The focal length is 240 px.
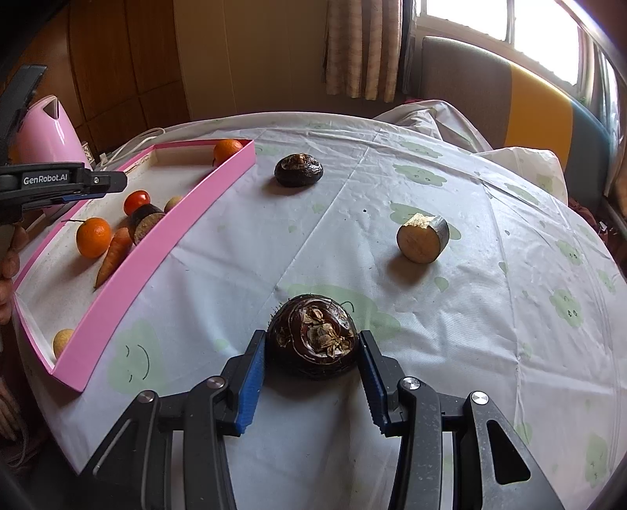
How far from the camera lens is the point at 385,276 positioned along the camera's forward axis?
15.5 cm

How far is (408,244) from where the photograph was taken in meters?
0.159

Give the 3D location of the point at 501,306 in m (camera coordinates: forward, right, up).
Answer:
(0.135, 0.139, -0.024)

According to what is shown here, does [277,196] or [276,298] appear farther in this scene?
[277,196]

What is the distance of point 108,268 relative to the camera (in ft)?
0.474

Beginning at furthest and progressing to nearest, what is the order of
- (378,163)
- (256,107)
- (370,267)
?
(256,107) > (378,163) > (370,267)

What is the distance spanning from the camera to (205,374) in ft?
0.362

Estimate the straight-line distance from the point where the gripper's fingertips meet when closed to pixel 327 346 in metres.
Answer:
0.026

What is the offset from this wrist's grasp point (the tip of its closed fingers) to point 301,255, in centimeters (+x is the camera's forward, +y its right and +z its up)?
(3.8, -0.8, 4.9)

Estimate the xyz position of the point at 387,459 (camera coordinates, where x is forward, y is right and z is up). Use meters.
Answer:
(0.082, 0.035, -0.085)

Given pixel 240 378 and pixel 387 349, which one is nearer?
pixel 240 378

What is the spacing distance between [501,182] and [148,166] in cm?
54.1

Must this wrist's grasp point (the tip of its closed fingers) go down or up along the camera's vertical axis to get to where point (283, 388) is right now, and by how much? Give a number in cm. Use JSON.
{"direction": "down", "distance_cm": 1.9}

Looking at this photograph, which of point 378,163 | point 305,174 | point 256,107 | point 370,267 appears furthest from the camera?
point 256,107

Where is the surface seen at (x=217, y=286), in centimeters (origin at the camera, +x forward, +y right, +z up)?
(14.9, -6.2, -0.8)

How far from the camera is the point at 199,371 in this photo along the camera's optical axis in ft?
0.364

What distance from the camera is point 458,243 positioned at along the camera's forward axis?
0.583ft

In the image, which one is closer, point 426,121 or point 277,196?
point 277,196

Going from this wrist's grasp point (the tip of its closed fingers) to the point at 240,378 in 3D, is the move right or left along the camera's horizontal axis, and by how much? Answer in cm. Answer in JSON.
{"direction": "left", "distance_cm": 2.7}

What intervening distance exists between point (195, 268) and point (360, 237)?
0.124 meters

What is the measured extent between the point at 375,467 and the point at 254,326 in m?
0.098

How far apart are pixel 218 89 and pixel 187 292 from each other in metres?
1.599

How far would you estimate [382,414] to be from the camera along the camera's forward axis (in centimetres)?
6.8

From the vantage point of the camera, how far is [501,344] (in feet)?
0.378

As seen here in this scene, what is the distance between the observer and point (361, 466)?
0.081 m

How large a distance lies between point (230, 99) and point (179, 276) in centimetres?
152.3

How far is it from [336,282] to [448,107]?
0.724 metres
